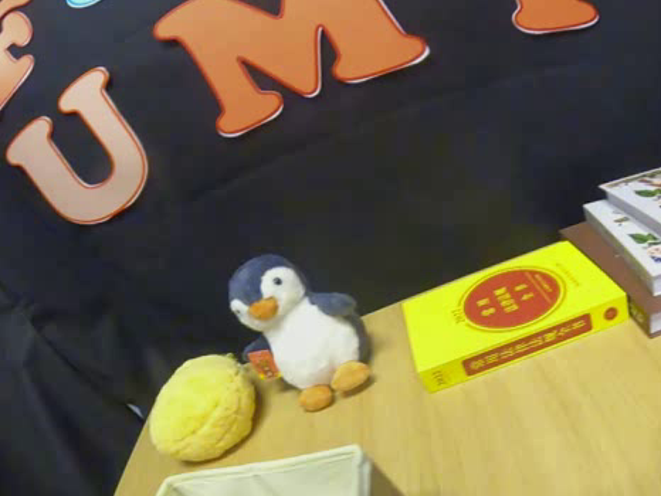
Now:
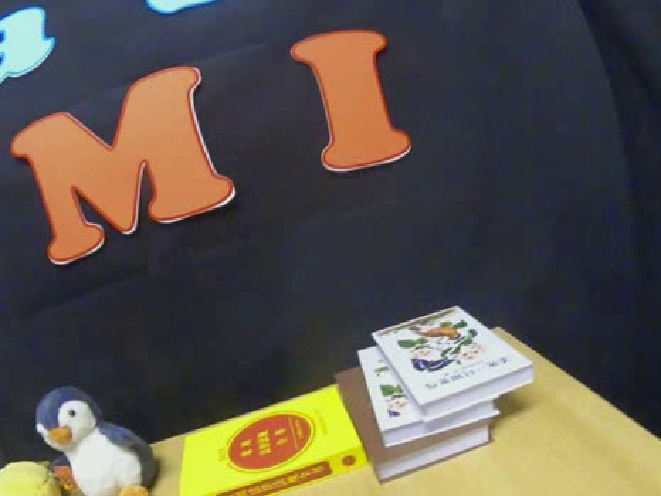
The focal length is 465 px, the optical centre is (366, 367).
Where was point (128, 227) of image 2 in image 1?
[311, 90]
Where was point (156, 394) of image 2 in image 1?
[352, 266]
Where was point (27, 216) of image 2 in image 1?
[184, 96]
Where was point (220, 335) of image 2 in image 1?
[426, 200]
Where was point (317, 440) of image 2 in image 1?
[569, 293]
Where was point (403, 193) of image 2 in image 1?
[596, 58]
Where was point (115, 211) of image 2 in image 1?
[294, 76]
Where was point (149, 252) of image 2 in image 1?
[334, 117]
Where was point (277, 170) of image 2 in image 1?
[460, 37]
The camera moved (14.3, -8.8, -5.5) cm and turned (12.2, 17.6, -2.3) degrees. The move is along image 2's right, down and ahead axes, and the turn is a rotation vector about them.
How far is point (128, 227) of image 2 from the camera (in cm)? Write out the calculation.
Same point in image 1: (311, 90)
Lens distortion: too large to triangulate
Depth by eye ≈ 67.7 cm
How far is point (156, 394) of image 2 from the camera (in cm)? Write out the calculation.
Same point in image 1: (352, 266)
Lens distortion: too large to triangulate
Depth by eye ≈ 84.0 cm
